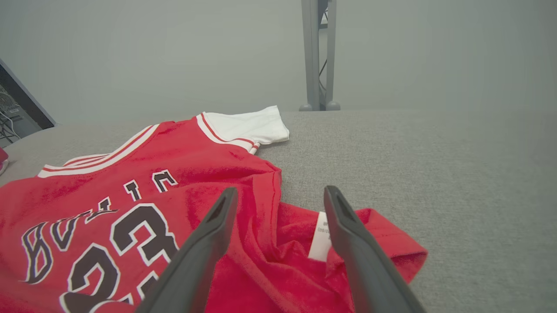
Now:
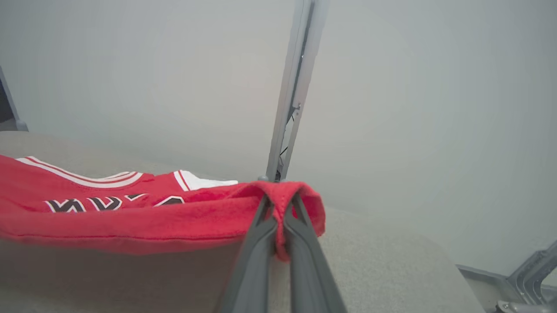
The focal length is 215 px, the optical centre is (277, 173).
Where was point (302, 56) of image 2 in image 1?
out of view
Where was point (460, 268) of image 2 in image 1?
out of view
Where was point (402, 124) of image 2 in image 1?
out of view
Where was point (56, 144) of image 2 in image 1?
[81, 127]
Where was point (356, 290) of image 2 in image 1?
[505, 201]
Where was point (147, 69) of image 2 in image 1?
[139, 15]
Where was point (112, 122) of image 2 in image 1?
[133, 95]
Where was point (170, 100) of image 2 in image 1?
[175, 44]
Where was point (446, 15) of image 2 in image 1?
out of view
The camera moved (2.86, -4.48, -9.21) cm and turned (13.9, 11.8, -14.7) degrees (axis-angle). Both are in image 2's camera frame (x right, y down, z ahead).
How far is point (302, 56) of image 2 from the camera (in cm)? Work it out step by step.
Same point in image 1: out of view, so can't triangulate
Estimated depth ≈ 56.7 cm
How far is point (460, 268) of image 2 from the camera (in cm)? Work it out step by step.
Same point in image 1: out of view, so can't triangulate
Estimated depth ≈ 75.2 cm
